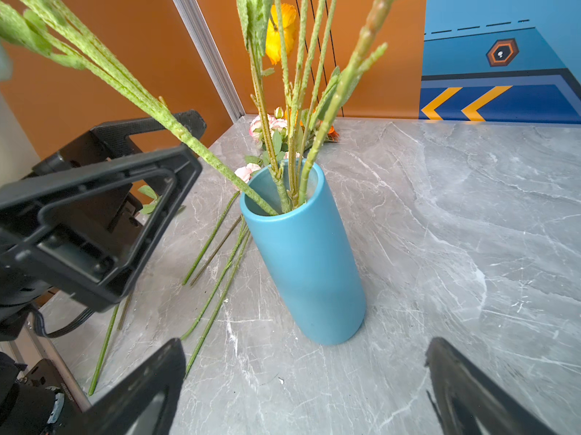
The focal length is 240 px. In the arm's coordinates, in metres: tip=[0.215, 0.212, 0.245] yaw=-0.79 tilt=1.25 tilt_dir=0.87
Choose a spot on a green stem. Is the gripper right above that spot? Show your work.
Green stem: at (235, 269)
Going straight down, the gripper lands at: (366, 421)
Offset right in the image ≈ -0.188 m
Offset up in the image ≈ 0.199 m
Image right, in the arm's axes = (cos(yaw), sin(yaw)) = (cos(-0.79), sin(-0.79)) = (0.704, -0.710)
Image up, in the arm's axes = (-sin(yaw), cos(yaw)) = (0.710, 0.704)
Move = offset right · image right + offset up · image up = -0.188 · (0.704, -0.710) + 0.199 · (0.710, 0.704) = (0.009, 0.274) m
New position = tip + move = (0.215, 0.212) + (0.009, 0.274) = (0.224, 0.486) m
Distance to move = √(0.009² + 0.274²) = 0.274 m
Lined up (within 0.02 m)? 0.274 ≥ 0.02, so no
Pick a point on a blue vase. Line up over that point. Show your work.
Blue vase: at (301, 240)
Going straight down, the gripper lands at: (366, 421)
Offset right in the image ≈ -0.015 m
Offset up in the image ≈ 0.083 m
Image right, in the arm's axes = (cos(yaw), sin(yaw)) = (cos(-0.79), sin(-0.79)) = (0.704, -0.710)
Image up, in the arm's axes = (-sin(yaw), cos(yaw)) = (0.710, 0.704)
Move = offset right · image right + offset up · image up = -0.015 · (0.704, -0.710) + 0.083 · (0.710, 0.704) = (0.048, 0.069) m
New position = tip + move = (0.215, 0.212) + (0.048, 0.069) = (0.263, 0.281) m
Distance to move = √(0.048² + 0.069²) = 0.084 m
Lined up before moving (within 0.02 m)? 0.084 ≥ 0.02, so no
